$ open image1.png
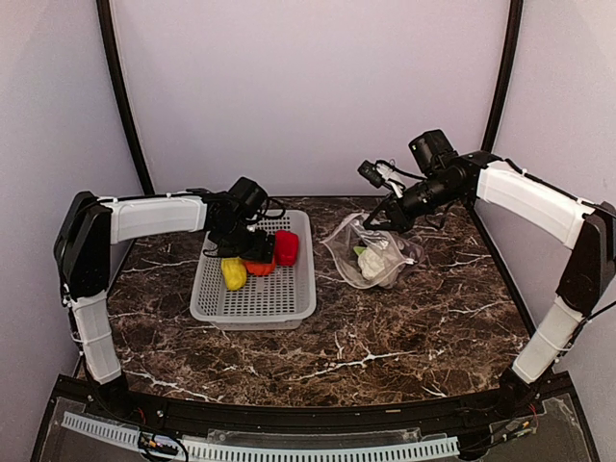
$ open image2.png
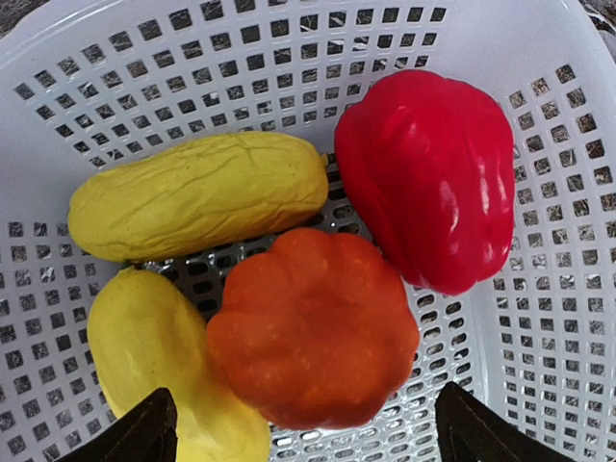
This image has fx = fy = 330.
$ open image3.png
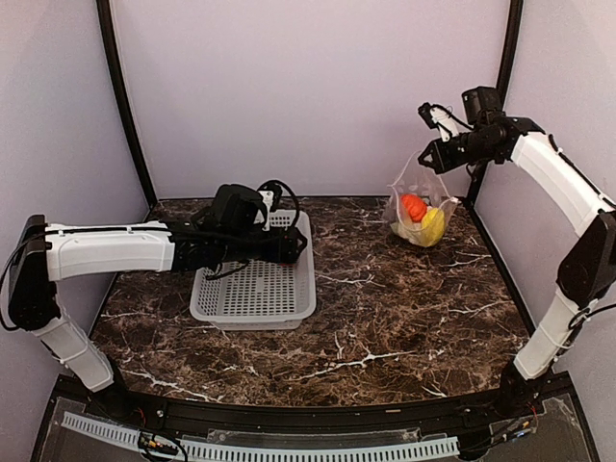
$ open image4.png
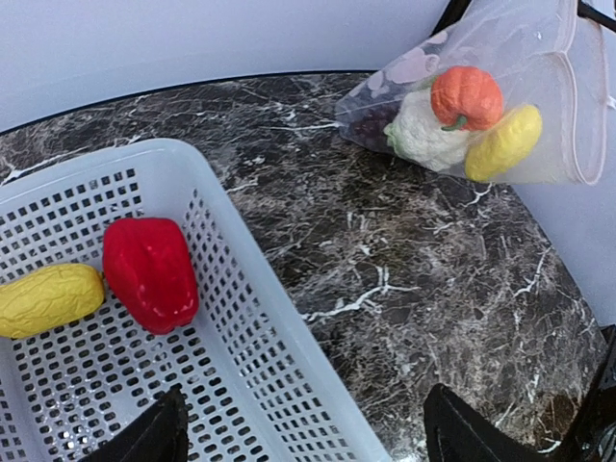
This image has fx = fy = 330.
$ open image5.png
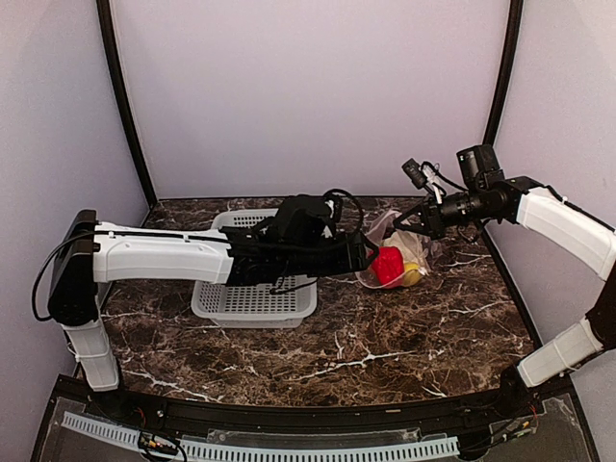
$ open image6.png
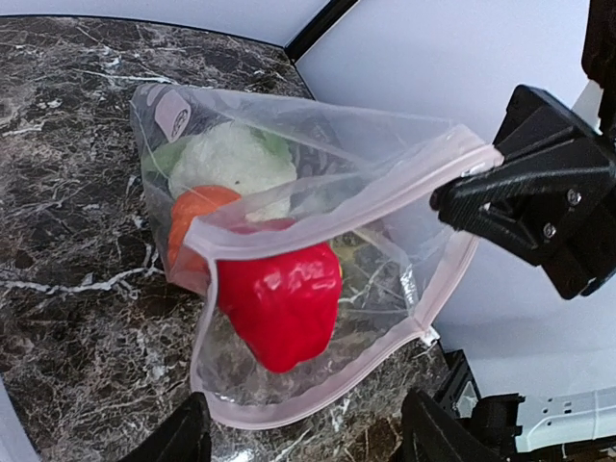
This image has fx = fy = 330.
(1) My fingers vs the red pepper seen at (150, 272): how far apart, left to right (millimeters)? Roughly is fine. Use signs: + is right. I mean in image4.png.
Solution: -110
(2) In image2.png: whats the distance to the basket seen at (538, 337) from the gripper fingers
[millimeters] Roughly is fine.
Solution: 120
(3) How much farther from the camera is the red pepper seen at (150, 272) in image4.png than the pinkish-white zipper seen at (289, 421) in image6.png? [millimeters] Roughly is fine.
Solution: 69
